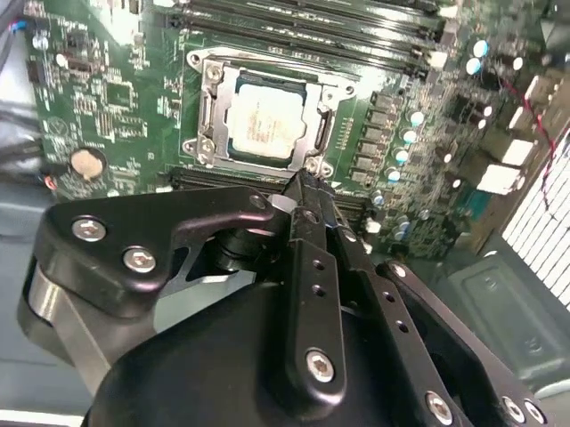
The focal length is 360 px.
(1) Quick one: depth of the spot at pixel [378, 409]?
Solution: ~6.6cm
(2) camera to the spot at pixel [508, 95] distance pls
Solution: ~21.7cm
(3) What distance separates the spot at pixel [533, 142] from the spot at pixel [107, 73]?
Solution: ~25.7cm
